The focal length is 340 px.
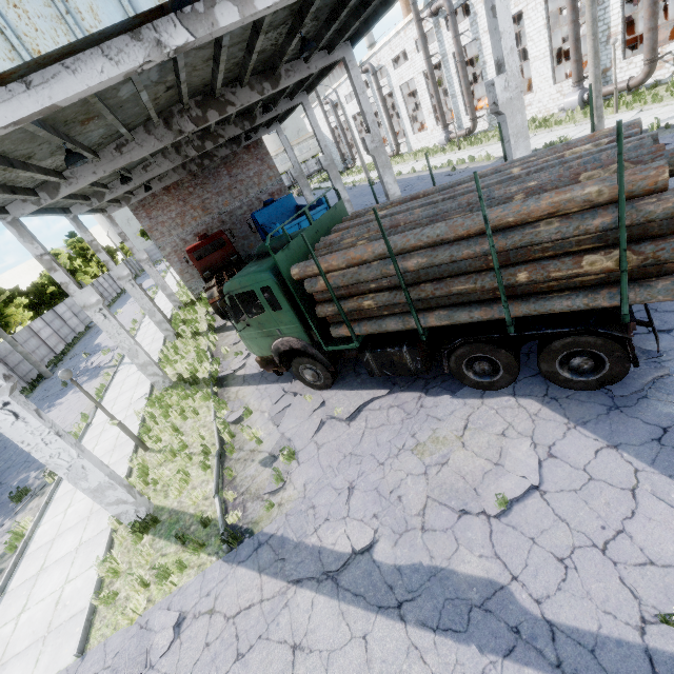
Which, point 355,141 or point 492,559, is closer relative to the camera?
point 492,559

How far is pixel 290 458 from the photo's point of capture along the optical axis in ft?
25.0

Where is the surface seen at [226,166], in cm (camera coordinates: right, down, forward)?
(-796, -1230, 2438)

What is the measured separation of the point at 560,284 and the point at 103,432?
15.9 m

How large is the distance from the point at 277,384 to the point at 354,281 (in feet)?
18.2

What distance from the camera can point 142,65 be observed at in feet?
18.4

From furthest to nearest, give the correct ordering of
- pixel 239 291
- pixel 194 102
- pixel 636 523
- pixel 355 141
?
pixel 355 141 → pixel 194 102 → pixel 239 291 → pixel 636 523

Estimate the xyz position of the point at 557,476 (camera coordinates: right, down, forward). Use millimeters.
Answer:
(3286, 2078, 5020)

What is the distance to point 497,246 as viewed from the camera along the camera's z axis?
15.8 feet

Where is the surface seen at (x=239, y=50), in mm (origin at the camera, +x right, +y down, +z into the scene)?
(-2733, -8050, 9453)

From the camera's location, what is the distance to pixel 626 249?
409 centimetres

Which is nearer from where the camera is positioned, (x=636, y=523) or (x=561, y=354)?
(x=636, y=523)

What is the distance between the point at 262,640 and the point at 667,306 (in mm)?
9201

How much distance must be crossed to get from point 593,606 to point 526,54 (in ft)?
189

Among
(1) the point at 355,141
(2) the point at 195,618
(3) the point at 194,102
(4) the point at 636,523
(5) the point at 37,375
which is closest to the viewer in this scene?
(4) the point at 636,523

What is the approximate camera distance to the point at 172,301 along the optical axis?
25.3 m

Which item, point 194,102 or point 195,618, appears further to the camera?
point 194,102

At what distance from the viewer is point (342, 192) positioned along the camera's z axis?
2023cm

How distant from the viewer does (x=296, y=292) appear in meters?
7.04

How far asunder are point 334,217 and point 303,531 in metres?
6.93

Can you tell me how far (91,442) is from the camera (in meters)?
13.2

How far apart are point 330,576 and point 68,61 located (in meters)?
8.97

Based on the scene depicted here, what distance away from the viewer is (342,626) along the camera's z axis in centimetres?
466
